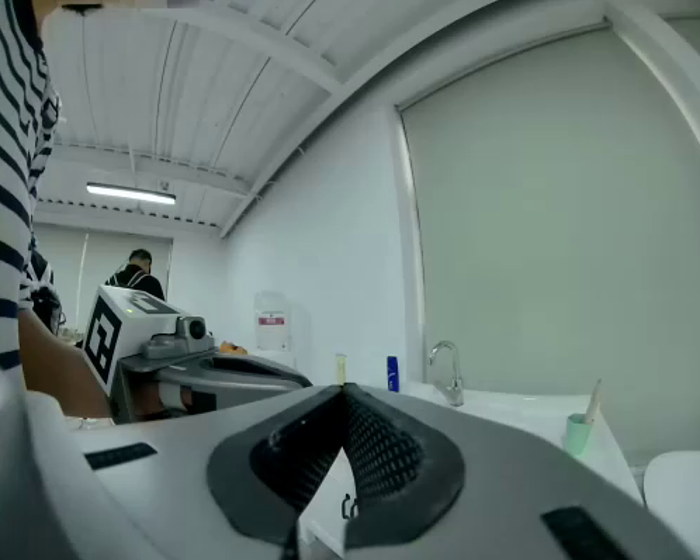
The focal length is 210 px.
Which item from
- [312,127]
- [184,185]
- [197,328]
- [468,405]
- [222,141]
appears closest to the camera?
[197,328]

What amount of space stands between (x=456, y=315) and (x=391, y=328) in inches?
12.37

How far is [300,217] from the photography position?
69.76 inches

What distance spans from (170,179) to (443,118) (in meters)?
2.892

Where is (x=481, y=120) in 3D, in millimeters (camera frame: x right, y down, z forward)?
(709, -850, 872)

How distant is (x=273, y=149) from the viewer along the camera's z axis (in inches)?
80.50

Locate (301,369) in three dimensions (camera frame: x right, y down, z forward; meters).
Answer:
(-0.371, 0.691, 1.543)

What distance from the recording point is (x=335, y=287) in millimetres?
1343

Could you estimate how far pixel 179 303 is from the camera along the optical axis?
3.219 metres

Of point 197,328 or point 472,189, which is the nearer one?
point 197,328

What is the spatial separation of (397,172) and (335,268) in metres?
0.688

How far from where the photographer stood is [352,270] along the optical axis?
4.084ft

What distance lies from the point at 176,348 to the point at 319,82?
1762mm

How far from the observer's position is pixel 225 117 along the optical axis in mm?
1499

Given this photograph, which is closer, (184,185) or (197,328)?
(197,328)

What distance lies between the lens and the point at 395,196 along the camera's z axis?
3.474 feet

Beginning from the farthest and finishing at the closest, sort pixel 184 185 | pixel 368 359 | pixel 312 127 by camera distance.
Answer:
pixel 184 185, pixel 312 127, pixel 368 359

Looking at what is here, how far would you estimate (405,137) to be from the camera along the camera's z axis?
4.047ft

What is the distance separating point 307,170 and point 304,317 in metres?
1.302

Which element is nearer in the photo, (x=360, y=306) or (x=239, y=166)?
(x=360, y=306)

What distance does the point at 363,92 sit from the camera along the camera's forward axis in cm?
133.0

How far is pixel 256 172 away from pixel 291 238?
1317 mm

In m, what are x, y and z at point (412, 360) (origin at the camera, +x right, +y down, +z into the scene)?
(0.300, 0.387, 0.962)
